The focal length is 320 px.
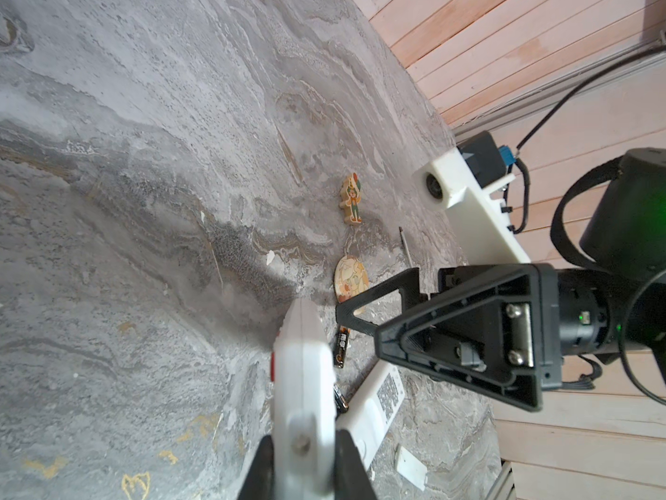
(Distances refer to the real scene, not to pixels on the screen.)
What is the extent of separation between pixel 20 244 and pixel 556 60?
34.71 inches

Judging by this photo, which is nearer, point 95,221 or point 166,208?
point 95,221

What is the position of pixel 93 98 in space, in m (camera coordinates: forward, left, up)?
(0.166, 0.131, 0.077)

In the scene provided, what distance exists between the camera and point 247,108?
10.23 inches

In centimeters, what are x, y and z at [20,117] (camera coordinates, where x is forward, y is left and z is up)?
(13.8, 14.7, 5.8)

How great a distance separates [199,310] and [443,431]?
410 mm

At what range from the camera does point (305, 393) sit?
7.5 centimetres

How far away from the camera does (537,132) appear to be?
779mm

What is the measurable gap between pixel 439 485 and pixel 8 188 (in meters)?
0.512

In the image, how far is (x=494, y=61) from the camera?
673 millimetres

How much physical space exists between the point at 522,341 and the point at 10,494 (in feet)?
0.762

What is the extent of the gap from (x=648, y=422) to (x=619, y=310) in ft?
2.016

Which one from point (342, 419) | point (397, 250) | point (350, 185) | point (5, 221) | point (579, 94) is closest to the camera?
point (5, 221)

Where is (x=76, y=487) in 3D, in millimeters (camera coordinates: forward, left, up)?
(126, 115, -100)

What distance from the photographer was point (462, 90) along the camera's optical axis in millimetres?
738

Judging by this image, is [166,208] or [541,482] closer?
[166,208]

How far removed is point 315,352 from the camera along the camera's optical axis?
0.077 m

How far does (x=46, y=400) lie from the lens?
0.408 feet

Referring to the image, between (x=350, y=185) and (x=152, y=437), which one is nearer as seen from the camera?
(x=152, y=437)

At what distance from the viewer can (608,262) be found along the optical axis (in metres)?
0.212

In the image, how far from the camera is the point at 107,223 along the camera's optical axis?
6.25 inches

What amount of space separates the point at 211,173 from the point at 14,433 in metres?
0.165

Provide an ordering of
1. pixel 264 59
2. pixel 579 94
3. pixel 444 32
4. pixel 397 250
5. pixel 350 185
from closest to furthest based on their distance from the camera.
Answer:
pixel 264 59 < pixel 350 185 < pixel 397 250 < pixel 444 32 < pixel 579 94
